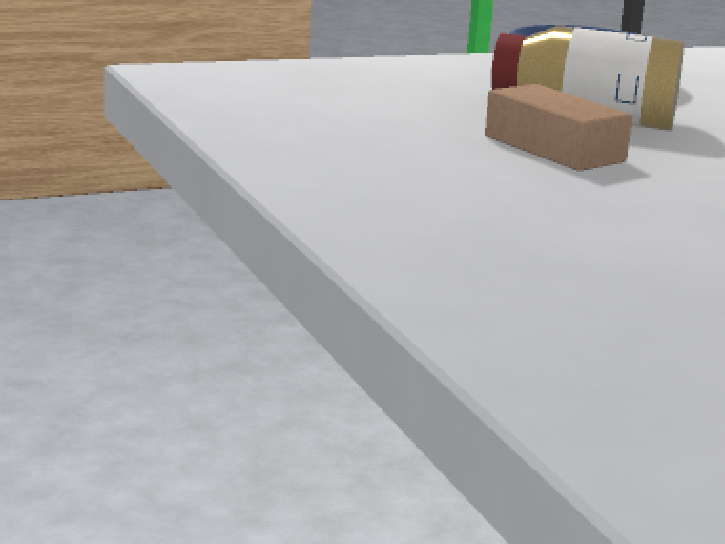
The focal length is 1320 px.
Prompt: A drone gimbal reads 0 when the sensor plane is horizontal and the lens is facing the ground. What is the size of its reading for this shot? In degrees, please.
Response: Approx. 68°.

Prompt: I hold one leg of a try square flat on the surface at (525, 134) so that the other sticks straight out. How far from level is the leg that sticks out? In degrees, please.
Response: Approx. 0°.

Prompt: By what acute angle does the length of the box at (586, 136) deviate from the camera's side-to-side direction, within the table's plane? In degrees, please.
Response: Approx. 52°.

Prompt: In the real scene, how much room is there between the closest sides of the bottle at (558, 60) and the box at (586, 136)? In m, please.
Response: Approx. 0.013 m.

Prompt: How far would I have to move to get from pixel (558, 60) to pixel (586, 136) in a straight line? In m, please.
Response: Approx. 0.080 m.

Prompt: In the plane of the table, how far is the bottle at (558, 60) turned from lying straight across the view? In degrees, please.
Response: Approx. 17°.

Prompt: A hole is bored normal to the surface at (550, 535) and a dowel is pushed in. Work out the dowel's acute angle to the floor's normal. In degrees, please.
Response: Approx. 90°.

